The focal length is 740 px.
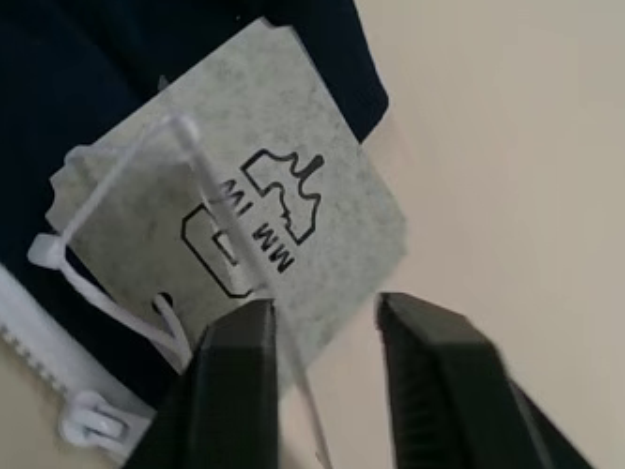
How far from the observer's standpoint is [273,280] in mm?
133

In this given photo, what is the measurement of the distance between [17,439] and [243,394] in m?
0.07

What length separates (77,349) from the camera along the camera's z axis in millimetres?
122

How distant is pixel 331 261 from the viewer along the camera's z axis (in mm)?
141

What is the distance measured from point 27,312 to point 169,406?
0.06 metres

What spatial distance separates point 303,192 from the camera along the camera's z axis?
0.14 m

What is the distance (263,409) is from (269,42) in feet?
0.31

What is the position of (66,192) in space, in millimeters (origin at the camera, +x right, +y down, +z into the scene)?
(-43, -7, 126)

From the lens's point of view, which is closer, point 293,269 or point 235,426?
point 235,426

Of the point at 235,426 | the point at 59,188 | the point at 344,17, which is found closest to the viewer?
the point at 235,426

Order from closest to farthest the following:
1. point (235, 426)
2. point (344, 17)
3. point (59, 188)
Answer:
point (235, 426) < point (59, 188) < point (344, 17)

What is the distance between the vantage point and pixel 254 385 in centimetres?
7.2

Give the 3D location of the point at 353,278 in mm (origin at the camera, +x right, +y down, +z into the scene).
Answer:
(8, 9, 145)

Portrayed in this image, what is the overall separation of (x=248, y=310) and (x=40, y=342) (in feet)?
0.15

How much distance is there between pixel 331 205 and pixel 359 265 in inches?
0.52

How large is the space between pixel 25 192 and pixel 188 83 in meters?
0.04

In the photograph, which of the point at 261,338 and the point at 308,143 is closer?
the point at 261,338

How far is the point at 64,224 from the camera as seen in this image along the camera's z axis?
0.409 ft

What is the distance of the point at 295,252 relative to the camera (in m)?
0.14

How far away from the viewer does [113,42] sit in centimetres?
15.1

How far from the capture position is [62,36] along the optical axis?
14.3 centimetres

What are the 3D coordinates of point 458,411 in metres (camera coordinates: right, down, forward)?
(0.013, 0.016, 0.069)
